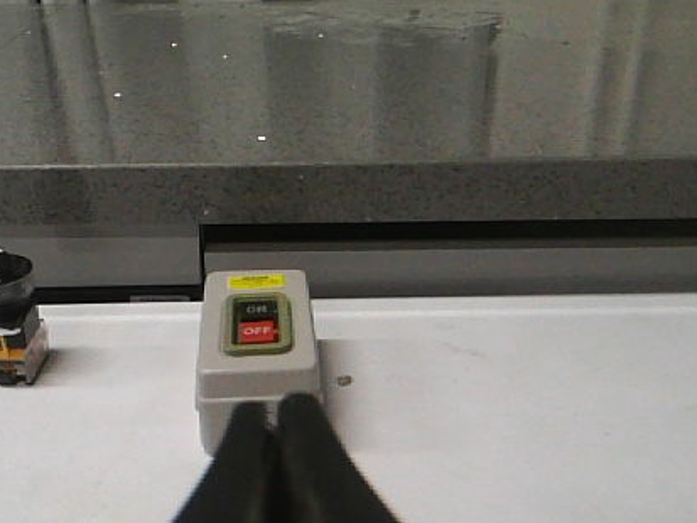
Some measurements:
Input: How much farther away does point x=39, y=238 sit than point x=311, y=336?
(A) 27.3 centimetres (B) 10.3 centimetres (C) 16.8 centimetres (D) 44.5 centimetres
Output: (B) 10.3 centimetres
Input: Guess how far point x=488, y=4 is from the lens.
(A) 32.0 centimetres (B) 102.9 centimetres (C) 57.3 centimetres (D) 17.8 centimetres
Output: (B) 102.9 centimetres
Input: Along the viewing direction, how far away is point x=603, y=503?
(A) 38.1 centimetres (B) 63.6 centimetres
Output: (A) 38.1 centimetres
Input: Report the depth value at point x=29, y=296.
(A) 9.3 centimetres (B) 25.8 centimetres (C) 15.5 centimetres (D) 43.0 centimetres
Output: (D) 43.0 centimetres
